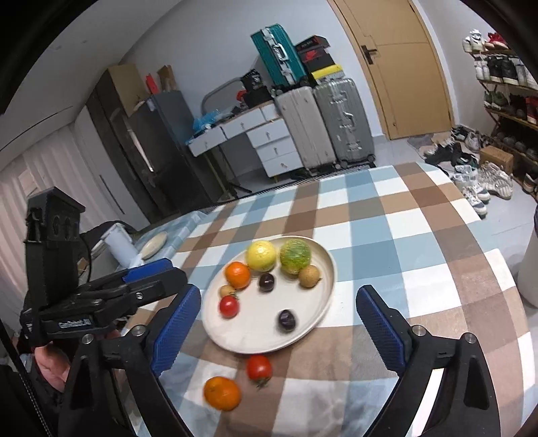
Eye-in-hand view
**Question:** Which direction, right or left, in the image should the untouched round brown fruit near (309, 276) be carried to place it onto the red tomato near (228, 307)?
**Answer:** Left

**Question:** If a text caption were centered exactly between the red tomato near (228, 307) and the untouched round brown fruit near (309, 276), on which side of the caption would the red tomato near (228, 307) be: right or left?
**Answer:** Left

